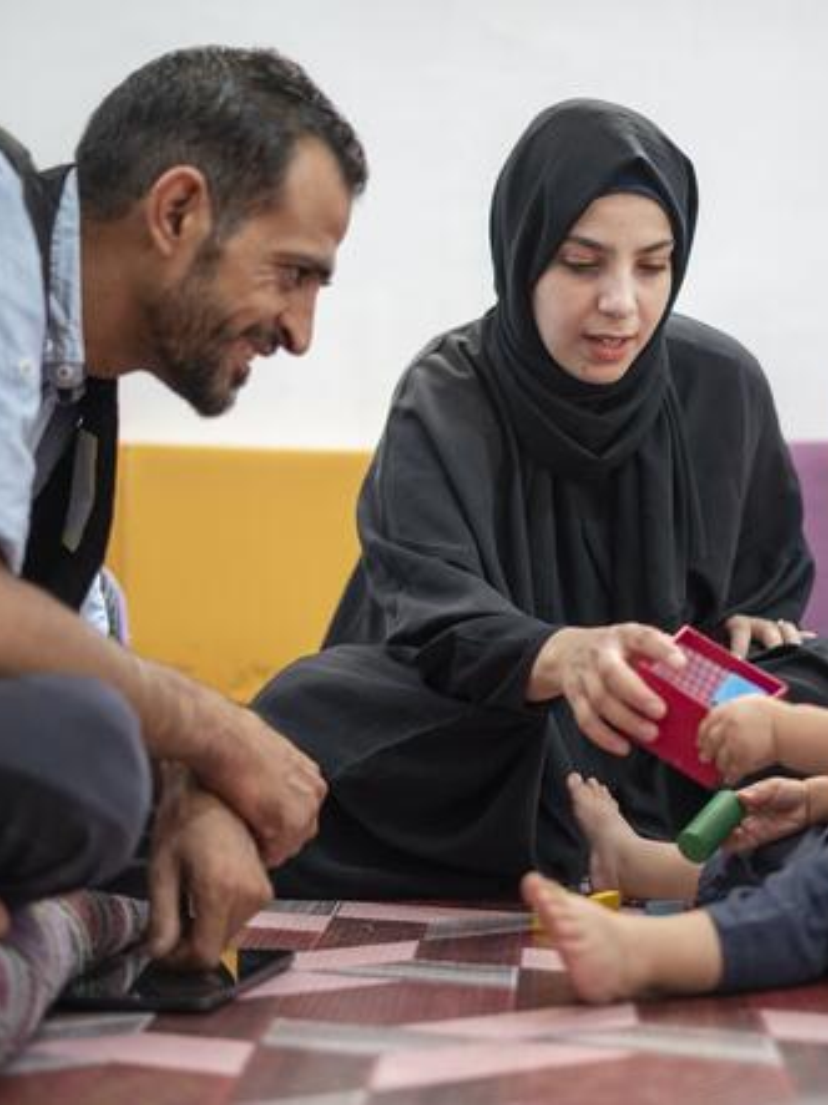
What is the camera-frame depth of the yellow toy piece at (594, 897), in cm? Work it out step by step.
Edge pixels: (530, 923), (621, 897)
Actual span parallel to the image plane: about 10.2 cm
Span in pixels = sqrt((621 - 530)^2 + (923 - 897)^2) = 95 px
Focal length: about 1740 px
Depth = focal length * actual span / span in pixels = 1740 * 10.2 / 95 = 186.8 cm
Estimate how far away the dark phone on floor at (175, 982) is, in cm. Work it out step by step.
Edge pixels: (54, 1006), (283, 972)
Actual span parallel to the image plane: about 18.9 cm
Span in pixels = sqrt((283 - 54)^2 + (1006 - 972)^2) = 232 px
Depth = focal length * actual span / span in pixels = 1740 * 18.9 / 232 = 141.8 cm
